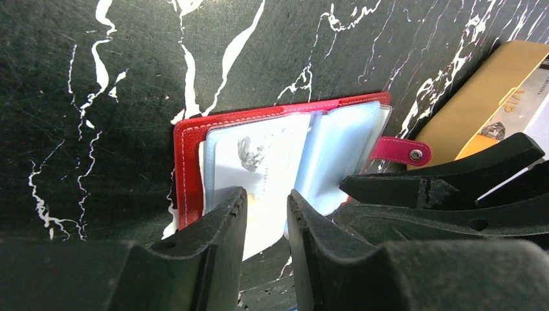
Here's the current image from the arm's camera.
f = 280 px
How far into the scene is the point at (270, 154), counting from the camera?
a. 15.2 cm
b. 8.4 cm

a

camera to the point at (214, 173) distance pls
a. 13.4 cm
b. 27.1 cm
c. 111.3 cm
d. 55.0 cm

a

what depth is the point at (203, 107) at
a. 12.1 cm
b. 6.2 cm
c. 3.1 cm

a

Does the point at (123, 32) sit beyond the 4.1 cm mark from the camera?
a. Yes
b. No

a

